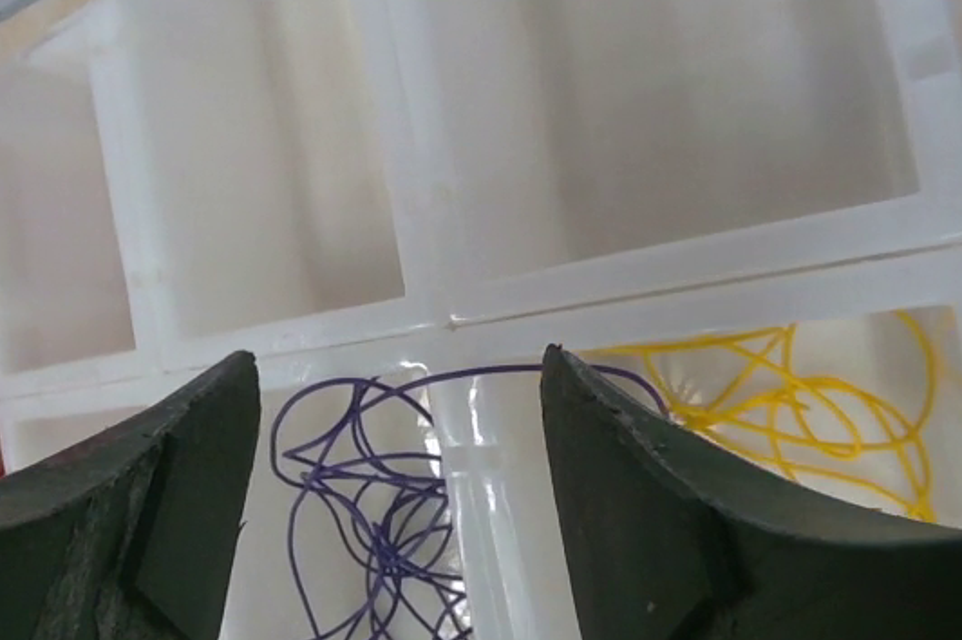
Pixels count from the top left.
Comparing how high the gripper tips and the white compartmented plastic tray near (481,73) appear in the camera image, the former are lower.
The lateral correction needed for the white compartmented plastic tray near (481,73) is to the right.
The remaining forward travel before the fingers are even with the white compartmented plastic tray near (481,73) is 9.8cm.
